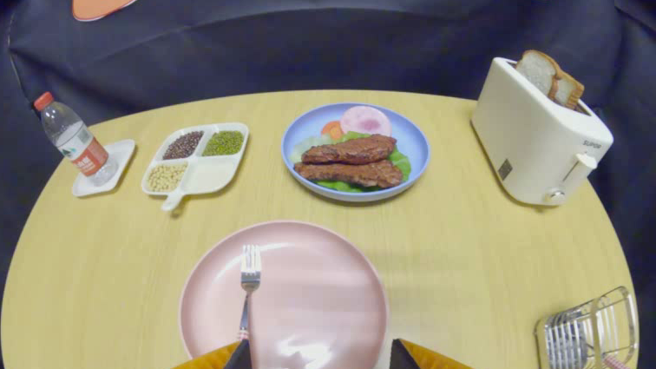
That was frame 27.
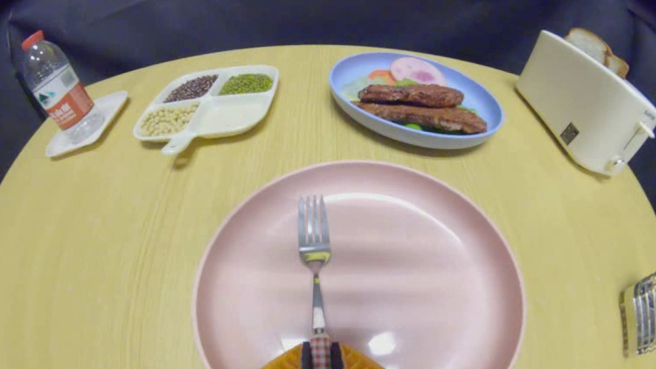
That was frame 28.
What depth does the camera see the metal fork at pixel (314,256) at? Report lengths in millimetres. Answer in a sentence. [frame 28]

The camera is 171 mm from the metal fork at pixel (314,256).

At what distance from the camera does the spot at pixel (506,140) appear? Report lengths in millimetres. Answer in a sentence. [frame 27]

It's roughly 343 mm from the lens.

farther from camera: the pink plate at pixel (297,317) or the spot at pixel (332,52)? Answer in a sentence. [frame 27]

That's the spot at pixel (332,52).

